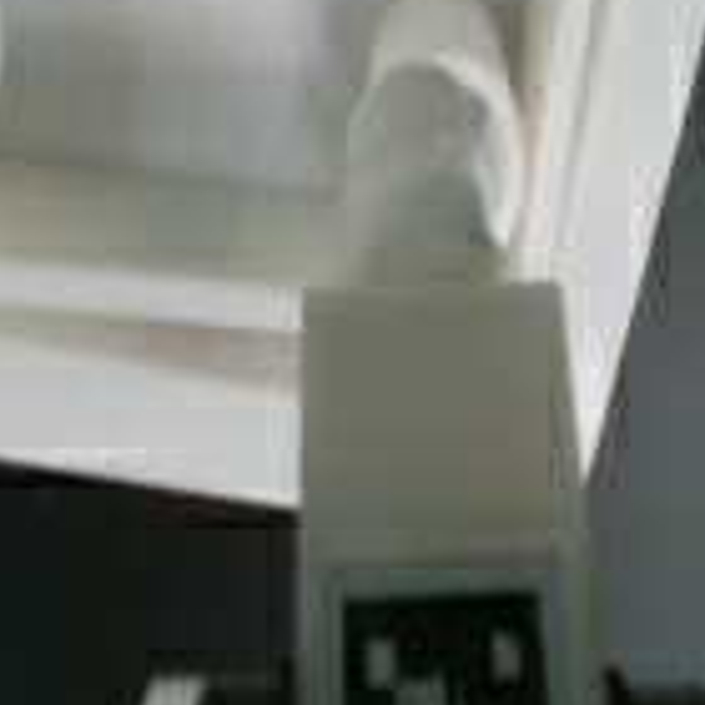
how far away is the spot at x=274, y=536 from the spot at x=294, y=385
In m, please. -> around 0.059m
how far away is the spot at x=198, y=546 from the spot at x=193, y=219
In m, please. -> around 0.074m
how far away is the spot at x=158, y=440 from the spot at x=123, y=511
In m, please. -> around 0.053m
How far does the camera sit from the spot at x=198, y=546 in m? -> around 0.237m
distance camera the spot at x=123, y=511
In m, please. -> around 0.231m
Depth of the spot at x=274, y=536 minus depth of the spot at x=158, y=440 in m? -> around 0.052m
Is the spot at x=385, y=62 less than 0.09m away from where the picture was taken? (yes/no) -> no
At what distance from the camera does the spot at x=193, y=219 appear in m? -> around 0.183m
